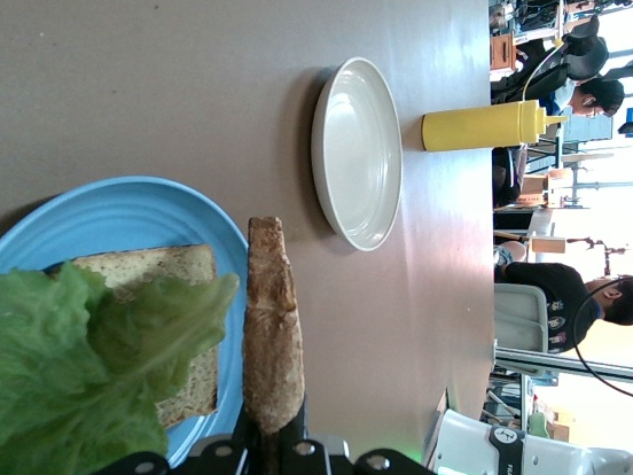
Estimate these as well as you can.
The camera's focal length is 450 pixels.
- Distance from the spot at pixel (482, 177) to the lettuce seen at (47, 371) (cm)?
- As the crow flies, the lettuce seen at (47, 371) to the spot at pixel (482, 177) is 126.7cm.
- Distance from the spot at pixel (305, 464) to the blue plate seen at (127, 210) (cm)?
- As the crow flies, the blue plate seen at (127, 210) to the spot at pixel (305, 464) is 18.4cm.
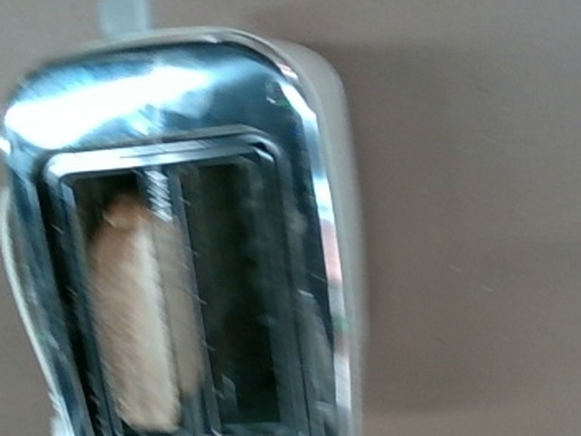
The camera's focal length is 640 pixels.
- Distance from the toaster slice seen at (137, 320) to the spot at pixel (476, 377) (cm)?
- As the crow flies, the spot at pixel (476, 377) to the toaster slice seen at (137, 320) is 29.6cm.
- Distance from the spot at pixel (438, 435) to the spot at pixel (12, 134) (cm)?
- As the crow flies, the spot at pixel (12, 134) to the spot at pixel (438, 435) is 38.2cm.
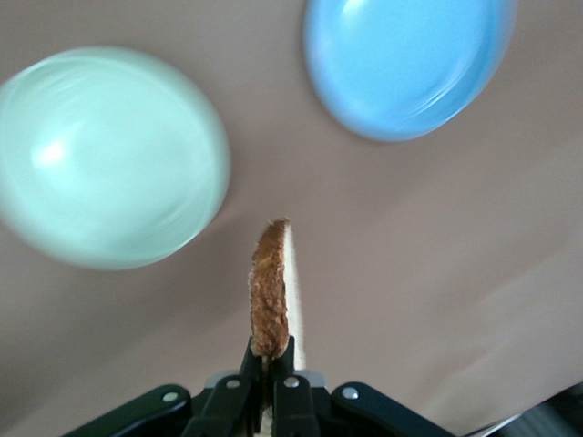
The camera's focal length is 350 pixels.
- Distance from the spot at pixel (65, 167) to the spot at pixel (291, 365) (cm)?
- As the crow flies, the spot at pixel (291, 365) to the spot at pixel (65, 167) is 31.5cm.
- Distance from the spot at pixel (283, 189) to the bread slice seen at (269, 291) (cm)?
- As the crow flies, the bread slice seen at (269, 291) to the spot at pixel (283, 189) is 27.2cm.
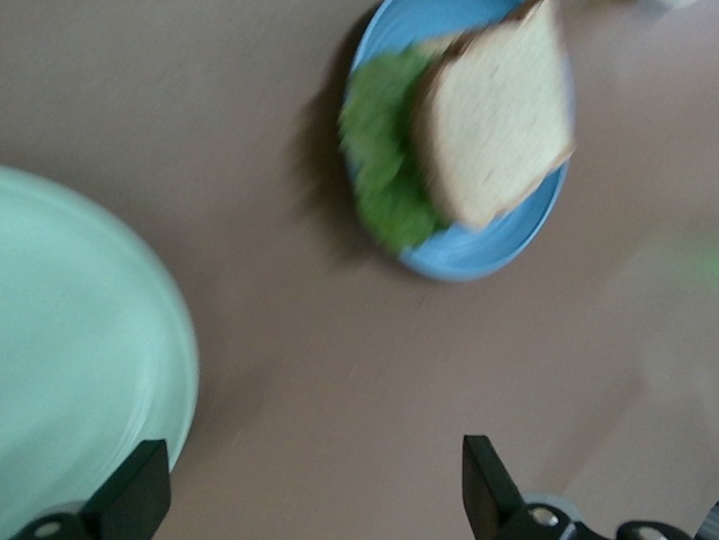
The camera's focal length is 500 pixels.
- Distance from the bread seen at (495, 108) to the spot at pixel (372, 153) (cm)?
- As the crow flies, the spot at pixel (372, 153) to the bread seen at (495, 108) is 7.3cm.
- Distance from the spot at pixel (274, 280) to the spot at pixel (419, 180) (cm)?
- As the crow flies, the spot at pixel (419, 180) to the spot at pixel (274, 280) is 10.4cm.
